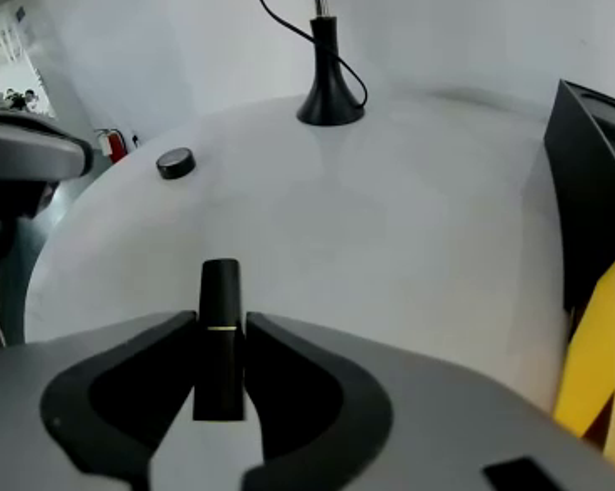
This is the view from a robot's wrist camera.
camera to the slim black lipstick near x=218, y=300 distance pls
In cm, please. It's 11.8cm away.
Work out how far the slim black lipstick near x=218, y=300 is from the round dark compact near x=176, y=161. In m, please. About 0.220m apart.
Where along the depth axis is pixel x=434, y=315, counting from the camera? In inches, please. About 6.4in from the camera.
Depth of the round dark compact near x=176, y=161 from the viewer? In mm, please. It's 260mm away.
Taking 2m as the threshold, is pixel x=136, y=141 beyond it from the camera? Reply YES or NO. NO
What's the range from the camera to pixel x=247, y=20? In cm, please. It's about 41.6cm away.
